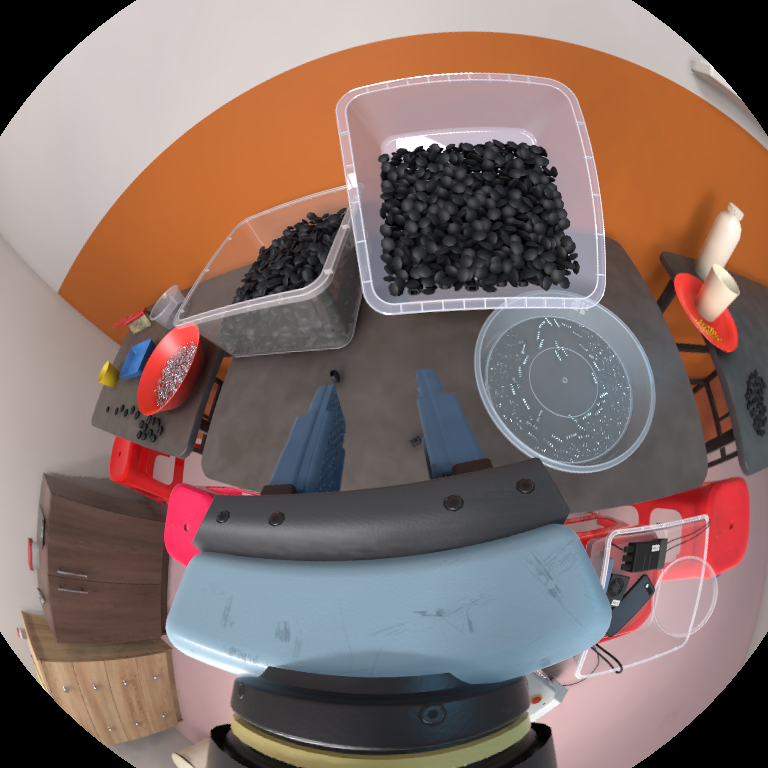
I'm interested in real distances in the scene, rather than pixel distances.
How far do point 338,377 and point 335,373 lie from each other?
0.010 m

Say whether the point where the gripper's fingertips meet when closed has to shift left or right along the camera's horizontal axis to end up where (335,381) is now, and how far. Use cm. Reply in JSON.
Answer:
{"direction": "left", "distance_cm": 6.3}

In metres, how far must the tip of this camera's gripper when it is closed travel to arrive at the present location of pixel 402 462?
0.180

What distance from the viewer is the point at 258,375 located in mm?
431

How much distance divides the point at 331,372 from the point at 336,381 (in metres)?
0.014

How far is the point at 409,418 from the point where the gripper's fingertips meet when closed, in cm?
18.7

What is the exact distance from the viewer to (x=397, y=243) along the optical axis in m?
0.321

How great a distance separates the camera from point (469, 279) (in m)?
0.299

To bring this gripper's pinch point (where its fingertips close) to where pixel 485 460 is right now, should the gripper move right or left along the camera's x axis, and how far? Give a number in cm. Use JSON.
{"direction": "right", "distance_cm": 3.3}

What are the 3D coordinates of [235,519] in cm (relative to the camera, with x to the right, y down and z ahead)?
(-4.0, 3.6, 6.0)

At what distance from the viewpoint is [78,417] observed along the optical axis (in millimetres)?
856

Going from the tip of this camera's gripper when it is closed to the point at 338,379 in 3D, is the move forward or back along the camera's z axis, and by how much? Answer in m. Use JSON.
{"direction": "forward", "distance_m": 0.223}

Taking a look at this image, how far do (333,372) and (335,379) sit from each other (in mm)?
12

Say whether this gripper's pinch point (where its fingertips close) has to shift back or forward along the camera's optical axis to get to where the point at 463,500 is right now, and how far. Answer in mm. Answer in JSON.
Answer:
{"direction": "back", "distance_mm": 96}

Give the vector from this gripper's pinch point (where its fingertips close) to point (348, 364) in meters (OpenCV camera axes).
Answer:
(-0.048, -0.036, 0.240)

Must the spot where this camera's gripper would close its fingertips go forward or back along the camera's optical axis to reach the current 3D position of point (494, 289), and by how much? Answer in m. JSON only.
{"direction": "forward", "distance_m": 0.132}

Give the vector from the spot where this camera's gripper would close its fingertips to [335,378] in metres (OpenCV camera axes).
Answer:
(-0.063, -0.016, 0.215)

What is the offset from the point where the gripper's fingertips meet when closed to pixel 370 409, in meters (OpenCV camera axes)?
(-0.015, 0.024, 0.199)

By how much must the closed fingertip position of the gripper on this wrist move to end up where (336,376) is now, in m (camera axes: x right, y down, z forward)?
(-0.062, -0.018, 0.217)

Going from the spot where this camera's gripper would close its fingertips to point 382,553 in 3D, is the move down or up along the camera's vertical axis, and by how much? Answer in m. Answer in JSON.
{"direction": "down", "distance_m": 0.026}
